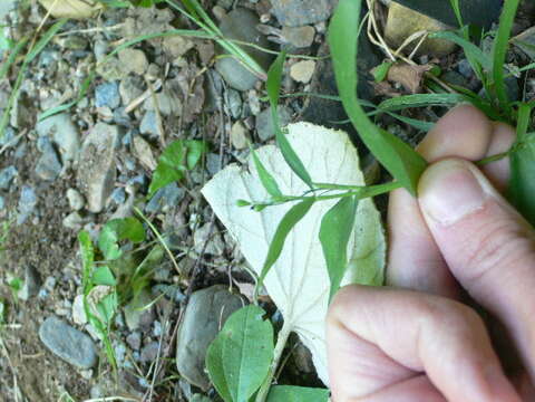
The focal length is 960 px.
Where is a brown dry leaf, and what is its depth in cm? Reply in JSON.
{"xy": [408, 76], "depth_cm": 28.0}
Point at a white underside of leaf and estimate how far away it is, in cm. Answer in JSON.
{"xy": [303, 239], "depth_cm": 27.9}
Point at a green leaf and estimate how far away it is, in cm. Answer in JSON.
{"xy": [276, 125], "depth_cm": 23.9}
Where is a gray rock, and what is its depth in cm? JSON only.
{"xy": [202, 329], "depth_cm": 29.9}
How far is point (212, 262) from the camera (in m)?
0.308
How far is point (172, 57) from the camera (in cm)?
32.2
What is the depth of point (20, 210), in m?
0.346
